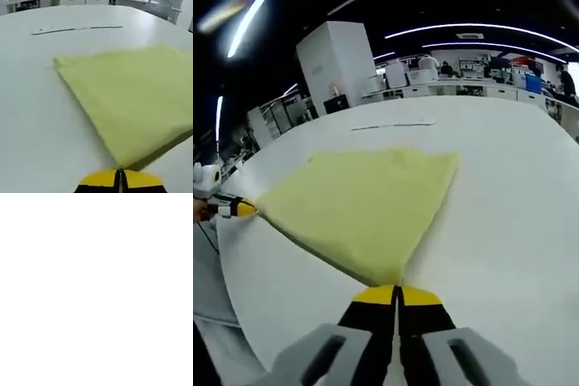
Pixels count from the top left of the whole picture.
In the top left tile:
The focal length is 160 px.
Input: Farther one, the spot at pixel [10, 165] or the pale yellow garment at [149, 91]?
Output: pale yellow garment at [149, 91]
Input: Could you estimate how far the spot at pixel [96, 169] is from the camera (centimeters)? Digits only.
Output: 12.6
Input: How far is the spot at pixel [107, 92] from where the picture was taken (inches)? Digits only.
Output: 7.9
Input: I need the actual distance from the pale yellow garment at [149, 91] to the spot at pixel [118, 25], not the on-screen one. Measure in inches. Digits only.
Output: 15.0
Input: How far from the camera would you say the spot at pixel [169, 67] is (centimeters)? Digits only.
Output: 27.5
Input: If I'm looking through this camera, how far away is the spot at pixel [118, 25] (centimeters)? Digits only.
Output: 49.7
